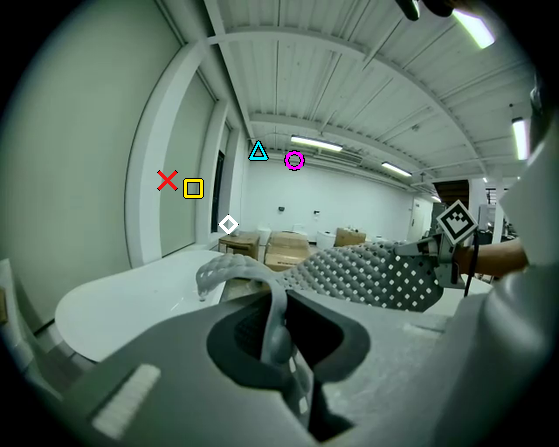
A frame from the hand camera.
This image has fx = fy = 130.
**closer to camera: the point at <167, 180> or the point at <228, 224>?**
point at <167, 180>

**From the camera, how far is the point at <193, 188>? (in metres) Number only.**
1.44

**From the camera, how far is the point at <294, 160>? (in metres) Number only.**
3.30

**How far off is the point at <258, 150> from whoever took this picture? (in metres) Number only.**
3.37

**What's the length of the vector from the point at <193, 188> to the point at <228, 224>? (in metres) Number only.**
1.07

